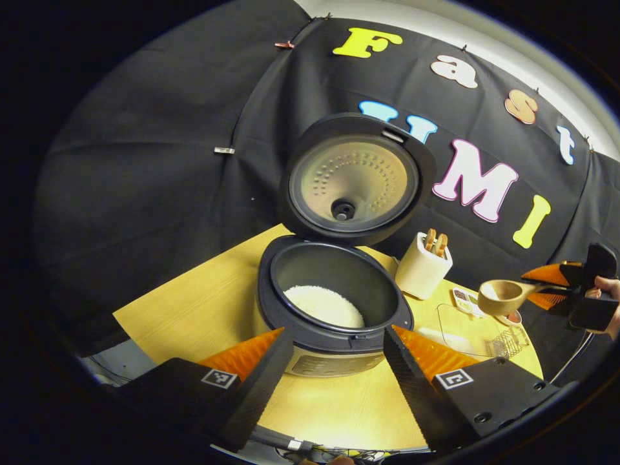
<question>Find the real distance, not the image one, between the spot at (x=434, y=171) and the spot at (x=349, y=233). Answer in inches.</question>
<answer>about 7.6 in</answer>
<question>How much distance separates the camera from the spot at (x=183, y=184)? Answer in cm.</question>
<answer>about 71.6 cm</answer>
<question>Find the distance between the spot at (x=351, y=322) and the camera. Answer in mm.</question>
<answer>about 325 mm</answer>
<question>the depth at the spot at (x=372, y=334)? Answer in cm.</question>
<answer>about 20.8 cm</answer>
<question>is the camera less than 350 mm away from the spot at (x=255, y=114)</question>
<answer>no</answer>
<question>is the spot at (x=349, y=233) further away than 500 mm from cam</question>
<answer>no</answer>
